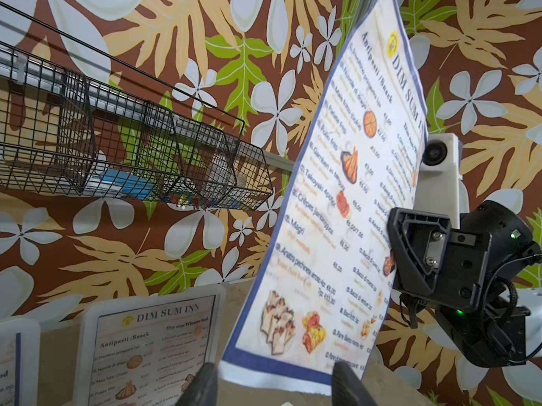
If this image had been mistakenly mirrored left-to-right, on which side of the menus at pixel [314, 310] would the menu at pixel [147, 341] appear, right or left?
Right.
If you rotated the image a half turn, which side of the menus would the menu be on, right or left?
Right.
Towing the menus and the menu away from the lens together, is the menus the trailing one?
Yes.
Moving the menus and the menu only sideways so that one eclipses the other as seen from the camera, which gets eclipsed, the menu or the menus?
The menu.
